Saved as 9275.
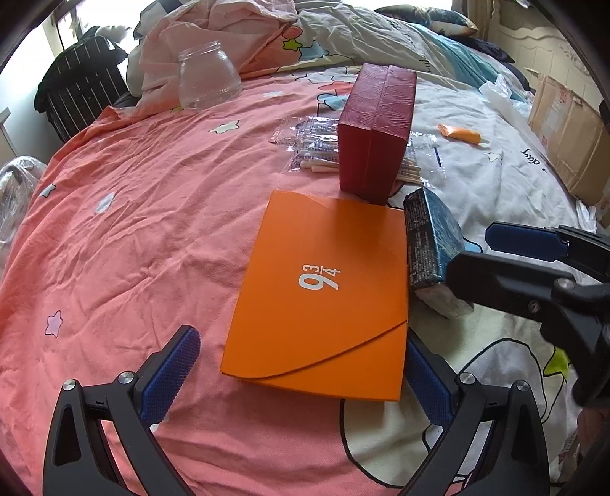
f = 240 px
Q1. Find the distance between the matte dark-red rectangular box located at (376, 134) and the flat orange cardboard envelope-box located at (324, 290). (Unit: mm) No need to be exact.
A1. 75 mm

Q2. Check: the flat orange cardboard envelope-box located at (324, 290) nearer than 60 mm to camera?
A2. no

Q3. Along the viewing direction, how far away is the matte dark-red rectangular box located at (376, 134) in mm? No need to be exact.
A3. 91 mm

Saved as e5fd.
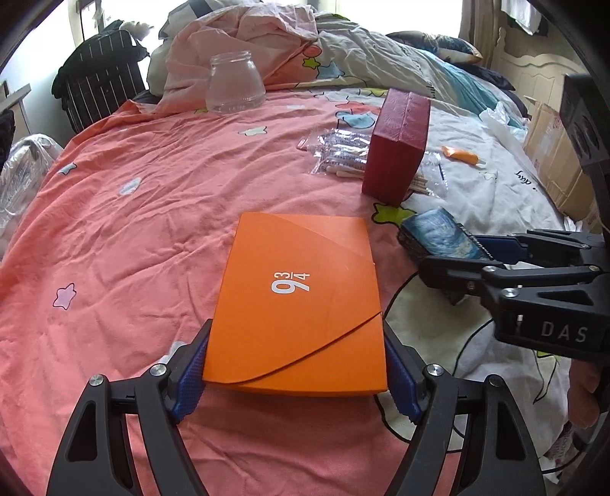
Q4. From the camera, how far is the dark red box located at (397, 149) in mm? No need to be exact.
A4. 122 mm

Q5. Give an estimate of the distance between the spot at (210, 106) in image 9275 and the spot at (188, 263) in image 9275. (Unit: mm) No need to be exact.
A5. 258 mm

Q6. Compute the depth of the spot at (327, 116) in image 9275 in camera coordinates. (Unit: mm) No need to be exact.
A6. 217 mm

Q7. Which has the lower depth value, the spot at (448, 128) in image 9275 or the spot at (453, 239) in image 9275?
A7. the spot at (453, 239) in image 9275

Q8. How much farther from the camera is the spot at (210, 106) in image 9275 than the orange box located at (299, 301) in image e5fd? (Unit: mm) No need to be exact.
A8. 158 mm

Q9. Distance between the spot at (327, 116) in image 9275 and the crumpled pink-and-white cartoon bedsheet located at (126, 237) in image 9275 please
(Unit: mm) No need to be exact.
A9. 227 mm

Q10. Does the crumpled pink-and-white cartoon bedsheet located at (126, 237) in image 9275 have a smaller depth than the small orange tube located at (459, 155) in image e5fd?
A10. yes

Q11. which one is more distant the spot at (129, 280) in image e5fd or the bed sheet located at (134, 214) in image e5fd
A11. the bed sheet located at (134, 214) in image e5fd

